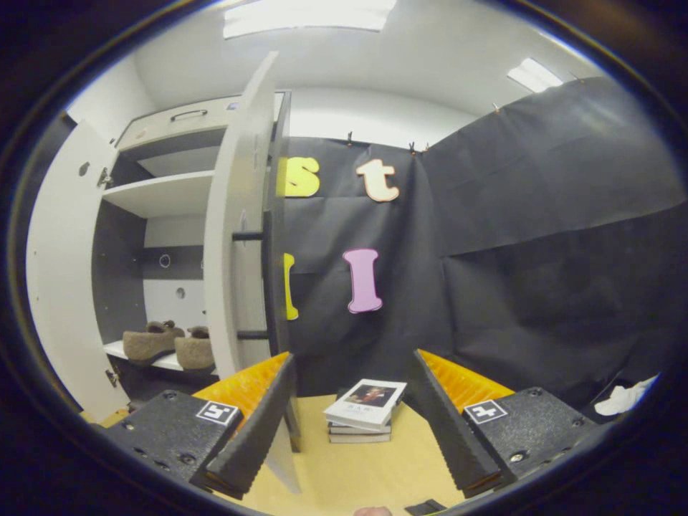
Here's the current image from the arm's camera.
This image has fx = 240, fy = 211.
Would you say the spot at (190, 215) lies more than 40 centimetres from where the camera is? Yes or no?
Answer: yes
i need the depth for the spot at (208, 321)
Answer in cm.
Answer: 13.7 centimetres
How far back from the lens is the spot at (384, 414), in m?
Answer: 0.481 metres
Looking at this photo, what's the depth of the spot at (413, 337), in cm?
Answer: 95.2 centimetres
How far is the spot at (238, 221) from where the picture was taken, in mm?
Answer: 204 millimetres
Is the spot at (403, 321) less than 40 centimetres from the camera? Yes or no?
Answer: no
